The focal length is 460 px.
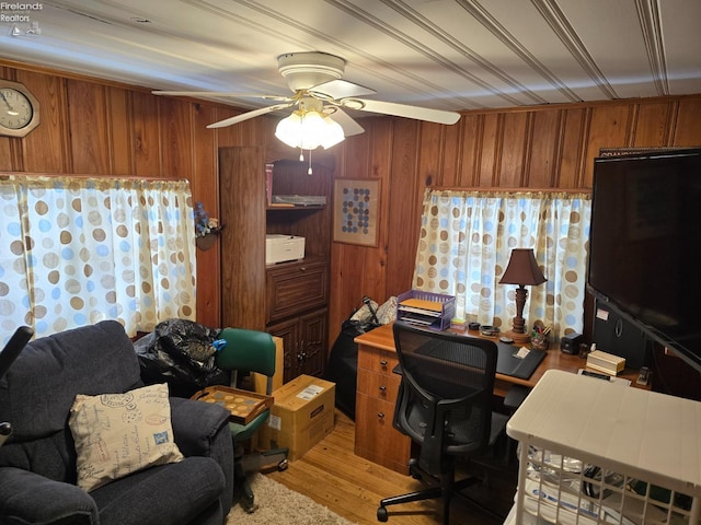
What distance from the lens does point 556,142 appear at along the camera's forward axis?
282 centimetres

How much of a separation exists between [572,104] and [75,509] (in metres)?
3.08

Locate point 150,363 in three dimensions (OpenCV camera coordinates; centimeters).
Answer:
(-110, 56, 255)

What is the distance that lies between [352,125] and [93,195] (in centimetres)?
144

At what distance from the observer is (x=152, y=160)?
9.08 feet

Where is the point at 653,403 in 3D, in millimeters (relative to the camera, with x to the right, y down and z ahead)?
(629, 292, 959)

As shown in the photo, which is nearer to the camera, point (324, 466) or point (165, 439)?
point (165, 439)

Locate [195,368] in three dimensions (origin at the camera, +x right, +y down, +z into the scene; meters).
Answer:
(-0.90, 0.61, 2.67)

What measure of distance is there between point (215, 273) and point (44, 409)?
56.7 inches

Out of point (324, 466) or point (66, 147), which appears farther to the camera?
point (324, 466)

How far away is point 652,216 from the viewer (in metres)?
1.29

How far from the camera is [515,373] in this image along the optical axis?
91.0 inches

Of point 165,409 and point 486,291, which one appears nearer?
point 165,409

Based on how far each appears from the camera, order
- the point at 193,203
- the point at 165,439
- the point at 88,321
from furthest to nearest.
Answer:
the point at 193,203 > the point at 88,321 > the point at 165,439

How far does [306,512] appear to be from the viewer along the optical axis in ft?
7.89

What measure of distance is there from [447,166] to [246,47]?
71.8 inches

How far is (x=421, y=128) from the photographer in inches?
129

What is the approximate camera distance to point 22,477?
5.69 ft

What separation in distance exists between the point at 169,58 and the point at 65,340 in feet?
4.55

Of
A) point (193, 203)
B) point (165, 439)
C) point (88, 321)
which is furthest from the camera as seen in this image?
point (193, 203)

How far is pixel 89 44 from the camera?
1.83m

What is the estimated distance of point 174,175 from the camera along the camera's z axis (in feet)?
9.48

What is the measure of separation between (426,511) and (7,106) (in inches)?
114
